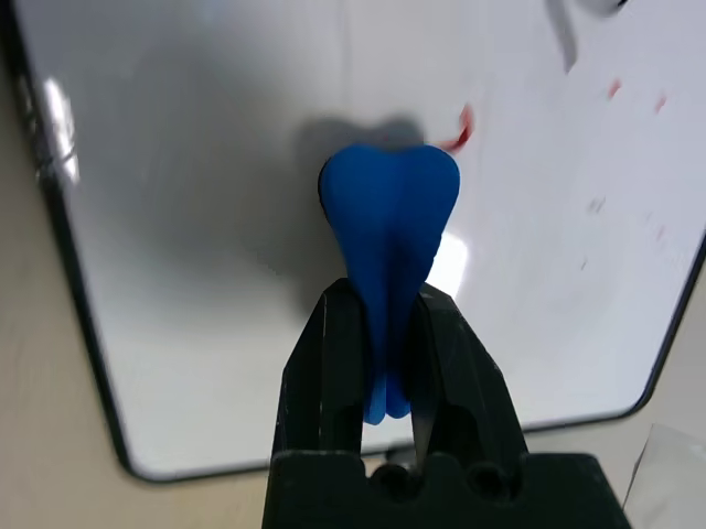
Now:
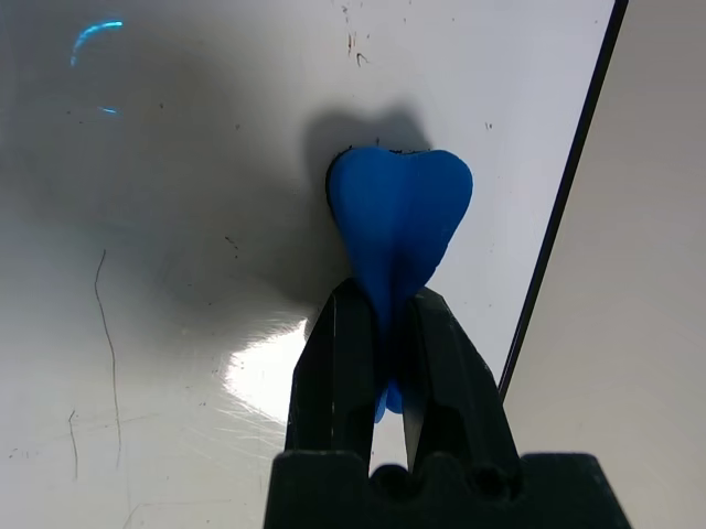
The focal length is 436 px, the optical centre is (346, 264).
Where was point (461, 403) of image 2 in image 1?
on the gripper
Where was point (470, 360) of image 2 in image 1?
on the gripper
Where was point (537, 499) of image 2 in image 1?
on the gripper
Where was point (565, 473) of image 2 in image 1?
on the gripper
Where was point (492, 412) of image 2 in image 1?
on the gripper
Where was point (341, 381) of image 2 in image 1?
on the gripper
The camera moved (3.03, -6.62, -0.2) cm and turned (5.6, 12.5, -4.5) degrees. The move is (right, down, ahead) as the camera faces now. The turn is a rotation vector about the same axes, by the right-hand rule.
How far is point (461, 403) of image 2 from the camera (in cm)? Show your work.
Same point in image 1: it moves with the camera, so can't triangulate
Depth ≈ 7.9 cm
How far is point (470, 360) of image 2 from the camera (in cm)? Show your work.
Same point in image 1: it moves with the camera, so can't triangulate
Depth ≈ 8.9 cm
